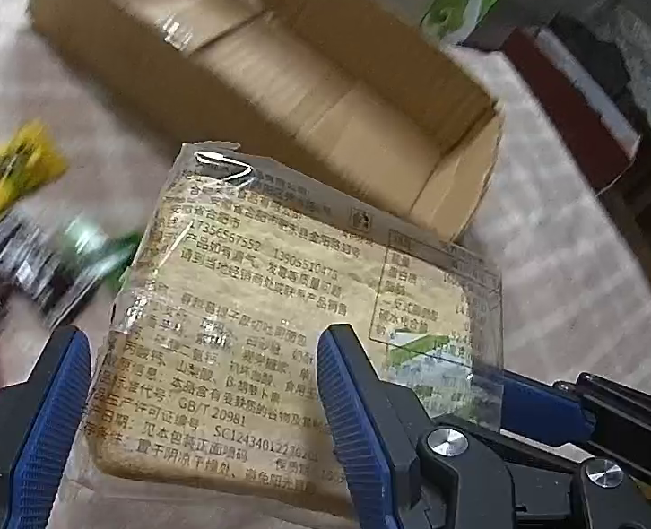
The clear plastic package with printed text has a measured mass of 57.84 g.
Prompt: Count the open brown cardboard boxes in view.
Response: One box

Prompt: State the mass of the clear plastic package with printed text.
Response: The package has a mass of 57.84 g.

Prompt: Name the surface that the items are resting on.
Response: A pale checked cloth

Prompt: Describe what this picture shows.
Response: A black and blue gripper is positioned at a clear plastic package with Chinese text printed on it, with an open cardboard box behind it on a checked cloth.

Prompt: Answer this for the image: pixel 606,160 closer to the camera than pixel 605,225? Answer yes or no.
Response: No

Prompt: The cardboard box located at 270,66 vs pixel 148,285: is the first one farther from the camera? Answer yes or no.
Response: Yes

